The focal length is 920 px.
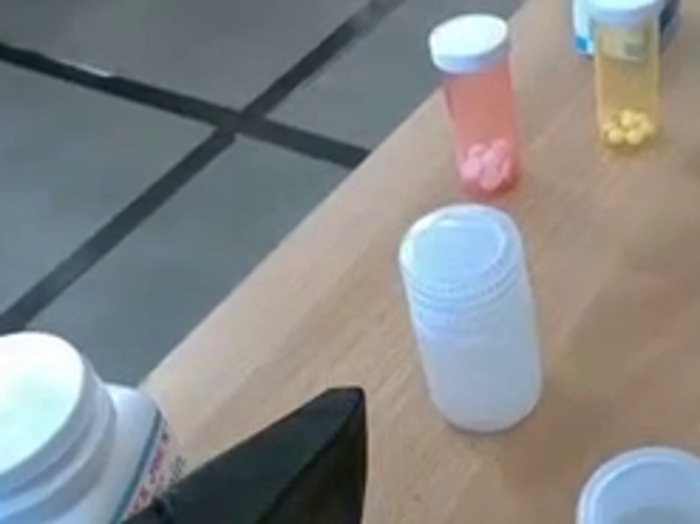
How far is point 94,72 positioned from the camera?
2627 mm

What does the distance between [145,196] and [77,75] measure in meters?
0.66

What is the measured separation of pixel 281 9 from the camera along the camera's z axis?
105.60 inches

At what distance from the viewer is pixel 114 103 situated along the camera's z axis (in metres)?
2.49

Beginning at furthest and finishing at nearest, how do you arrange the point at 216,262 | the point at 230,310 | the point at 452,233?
the point at 216,262
the point at 230,310
the point at 452,233

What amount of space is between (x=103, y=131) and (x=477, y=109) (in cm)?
218.5

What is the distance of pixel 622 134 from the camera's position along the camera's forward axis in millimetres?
339

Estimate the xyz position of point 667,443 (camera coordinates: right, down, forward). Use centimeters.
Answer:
(8.9, 5.1, 24.5)

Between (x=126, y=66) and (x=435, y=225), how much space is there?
2.51m

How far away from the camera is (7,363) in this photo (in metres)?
0.20

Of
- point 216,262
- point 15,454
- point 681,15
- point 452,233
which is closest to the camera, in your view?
point 15,454

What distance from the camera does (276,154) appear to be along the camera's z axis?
7.072ft

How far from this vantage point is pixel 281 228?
76.63 inches

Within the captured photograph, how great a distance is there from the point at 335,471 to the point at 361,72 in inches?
90.72

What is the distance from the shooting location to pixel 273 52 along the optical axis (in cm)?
251.0

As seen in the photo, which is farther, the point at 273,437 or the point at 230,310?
the point at 230,310

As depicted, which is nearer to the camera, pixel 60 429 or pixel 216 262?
pixel 60 429

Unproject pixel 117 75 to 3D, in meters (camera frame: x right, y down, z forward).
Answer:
(-0.602, -0.497, 2.588)

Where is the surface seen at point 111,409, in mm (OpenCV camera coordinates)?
(-50, 32, 208)

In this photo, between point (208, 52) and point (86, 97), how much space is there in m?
0.33

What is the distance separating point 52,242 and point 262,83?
653 mm

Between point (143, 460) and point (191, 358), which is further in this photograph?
point (191, 358)

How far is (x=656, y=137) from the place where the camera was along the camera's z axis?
34.3 centimetres
